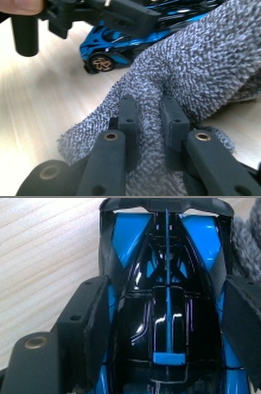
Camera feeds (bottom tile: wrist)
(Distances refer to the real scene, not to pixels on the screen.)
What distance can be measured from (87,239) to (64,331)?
3.97 inches

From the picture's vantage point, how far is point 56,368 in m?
0.06

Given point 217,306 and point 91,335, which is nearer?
point 91,335

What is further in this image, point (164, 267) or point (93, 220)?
point (93, 220)

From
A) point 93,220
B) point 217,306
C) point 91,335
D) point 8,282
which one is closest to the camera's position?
point 91,335

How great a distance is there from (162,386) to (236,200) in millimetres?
148

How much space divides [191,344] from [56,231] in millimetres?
119

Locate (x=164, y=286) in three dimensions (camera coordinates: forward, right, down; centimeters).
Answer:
(9.3, 1.2, -0.4)

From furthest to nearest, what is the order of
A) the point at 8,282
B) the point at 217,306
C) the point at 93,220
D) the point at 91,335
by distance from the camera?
the point at 93,220 > the point at 8,282 > the point at 217,306 > the point at 91,335

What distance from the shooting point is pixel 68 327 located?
0.07 metres

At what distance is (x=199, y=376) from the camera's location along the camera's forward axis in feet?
0.28

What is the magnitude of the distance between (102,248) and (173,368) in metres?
0.06

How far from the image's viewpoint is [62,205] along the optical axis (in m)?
0.17

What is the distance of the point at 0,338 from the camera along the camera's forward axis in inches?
5.25

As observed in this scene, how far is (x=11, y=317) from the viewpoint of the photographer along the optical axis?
13.9 cm

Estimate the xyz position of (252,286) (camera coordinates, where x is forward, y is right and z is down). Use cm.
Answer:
(8.4, 4.1, -0.3)

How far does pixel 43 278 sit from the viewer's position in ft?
0.49

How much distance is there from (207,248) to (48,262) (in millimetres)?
94

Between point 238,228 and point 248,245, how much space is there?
0.040 feet

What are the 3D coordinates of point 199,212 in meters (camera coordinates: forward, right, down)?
(0.119, 0.033, -0.040)

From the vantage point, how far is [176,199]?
0.12 meters

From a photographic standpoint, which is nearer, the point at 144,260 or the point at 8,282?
the point at 144,260

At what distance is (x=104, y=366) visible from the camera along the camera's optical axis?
0.09m
